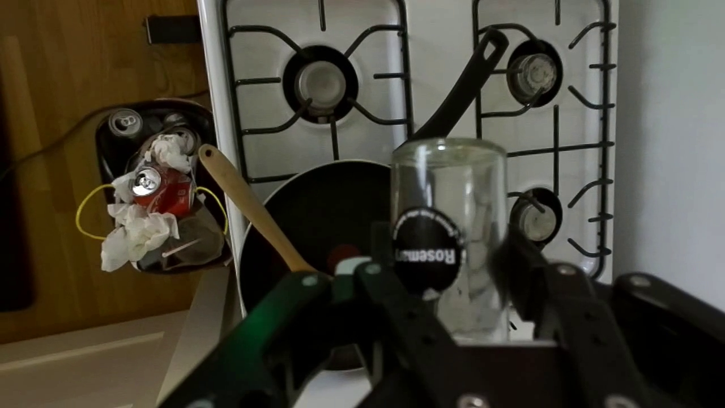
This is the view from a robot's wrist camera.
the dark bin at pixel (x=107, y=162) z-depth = 31 inches
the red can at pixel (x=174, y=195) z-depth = 28 inches
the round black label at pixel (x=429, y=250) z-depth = 6 inches
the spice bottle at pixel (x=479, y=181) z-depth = 6 inches
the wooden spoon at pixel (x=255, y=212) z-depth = 17 inches
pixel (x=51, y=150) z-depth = 49 inches
